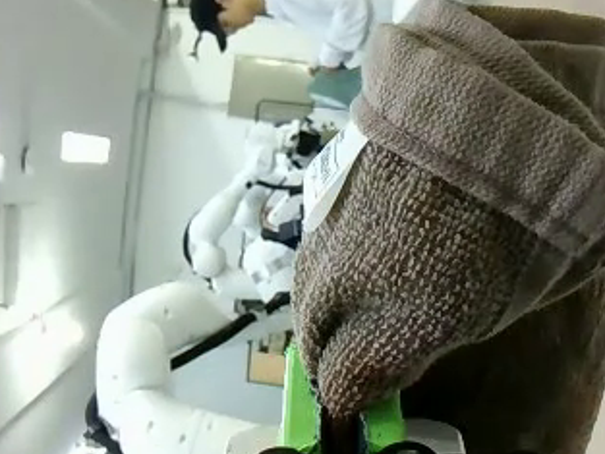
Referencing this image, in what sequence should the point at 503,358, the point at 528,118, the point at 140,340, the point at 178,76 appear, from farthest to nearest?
the point at 178,76 > the point at 140,340 > the point at 503,358 > the point at 528,118

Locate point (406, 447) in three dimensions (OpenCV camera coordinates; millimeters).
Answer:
(16, 35, 107)

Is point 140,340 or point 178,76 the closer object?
point 140,340

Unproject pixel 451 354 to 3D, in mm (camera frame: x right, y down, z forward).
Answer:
(29, 25, 135)

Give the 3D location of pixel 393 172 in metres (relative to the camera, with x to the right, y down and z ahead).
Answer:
(0.015, -0.009, 0.115)

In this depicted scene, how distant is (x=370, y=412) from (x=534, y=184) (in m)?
0.048

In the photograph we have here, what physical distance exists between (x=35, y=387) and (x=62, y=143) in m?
1.539

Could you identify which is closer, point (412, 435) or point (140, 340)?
point (412, 435)

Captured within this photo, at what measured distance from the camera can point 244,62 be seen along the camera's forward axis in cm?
610.5

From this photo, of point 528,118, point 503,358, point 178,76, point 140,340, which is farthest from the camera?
point 178,76

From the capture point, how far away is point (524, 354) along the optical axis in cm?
13.4

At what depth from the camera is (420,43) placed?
0.377 feet

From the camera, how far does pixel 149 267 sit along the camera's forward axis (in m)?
6.228

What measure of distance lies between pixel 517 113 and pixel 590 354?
57mm

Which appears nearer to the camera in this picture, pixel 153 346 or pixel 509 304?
pixel 509 304

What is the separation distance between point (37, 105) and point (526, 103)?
4031 millimetres

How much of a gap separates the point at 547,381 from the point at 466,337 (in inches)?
1.25

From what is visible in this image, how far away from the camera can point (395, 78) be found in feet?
0.375

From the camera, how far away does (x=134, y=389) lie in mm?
999

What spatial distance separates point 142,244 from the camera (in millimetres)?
6223

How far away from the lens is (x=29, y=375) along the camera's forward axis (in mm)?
4017

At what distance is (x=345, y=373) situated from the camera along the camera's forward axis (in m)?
0.119
